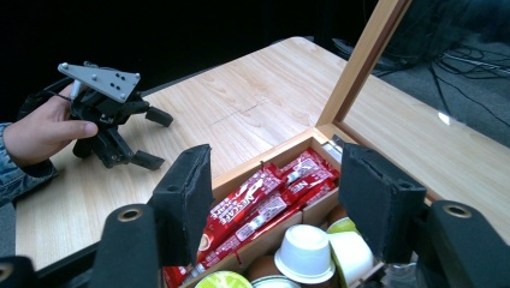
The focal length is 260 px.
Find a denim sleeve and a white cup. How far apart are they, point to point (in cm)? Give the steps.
Denim sleeve: at (19, 180), depth ≈ 33.8 cm
White cup: at (303, 261), depth ≈ 21.4 cm
Difference in the image plane ≈ 34.9 cm
Depth difference = 33.8 − 21.4 = 12.4 cm
Straight-line distance = √(difference in the image plane² + depth difference²) = √(34.9² + 12.4²) = 37.0 cm
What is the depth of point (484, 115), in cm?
125.0
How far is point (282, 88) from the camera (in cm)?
48.2
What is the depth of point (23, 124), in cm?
33.4
